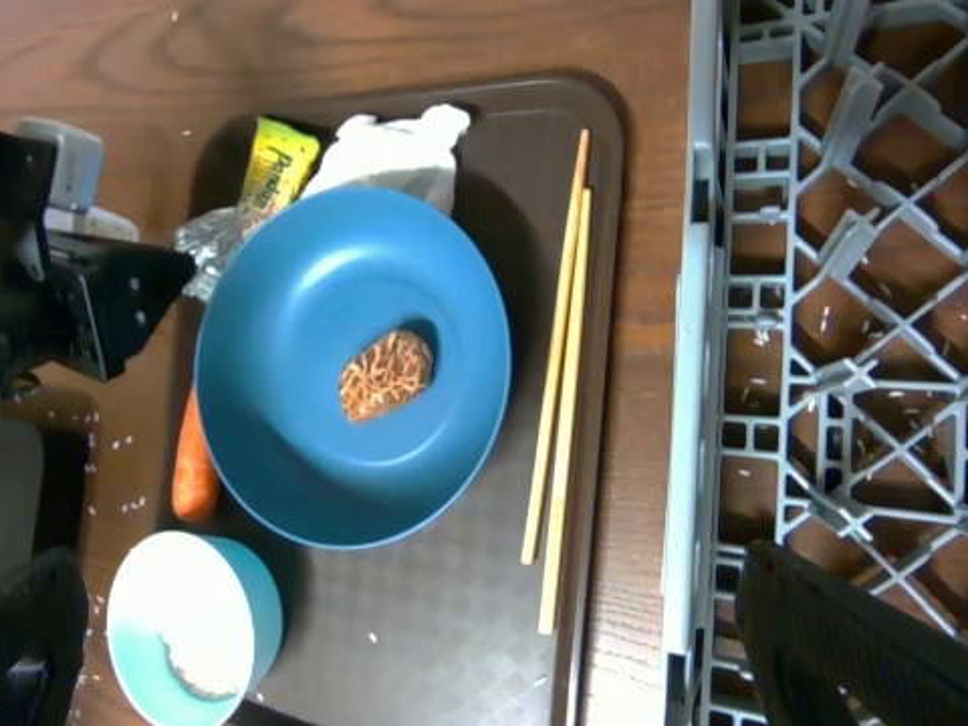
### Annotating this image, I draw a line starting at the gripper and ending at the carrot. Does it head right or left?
left

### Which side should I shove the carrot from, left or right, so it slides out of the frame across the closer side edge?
right

